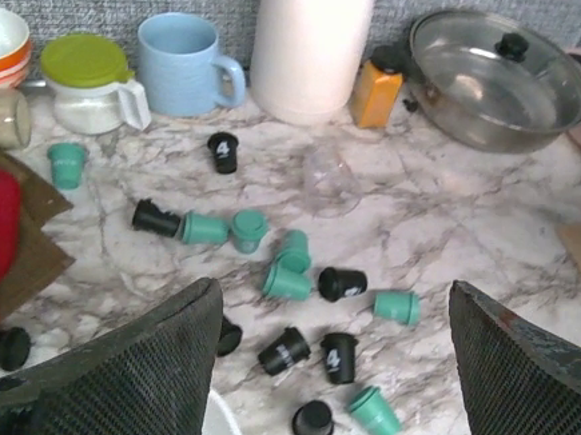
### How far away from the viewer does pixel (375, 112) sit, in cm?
68.2 cm

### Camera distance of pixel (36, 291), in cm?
49.3 cm

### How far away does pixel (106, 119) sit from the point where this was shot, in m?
0.613 m

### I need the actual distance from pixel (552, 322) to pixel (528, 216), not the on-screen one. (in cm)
15.2 cm

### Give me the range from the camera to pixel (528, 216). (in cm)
65.3 cm

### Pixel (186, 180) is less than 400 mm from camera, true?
No

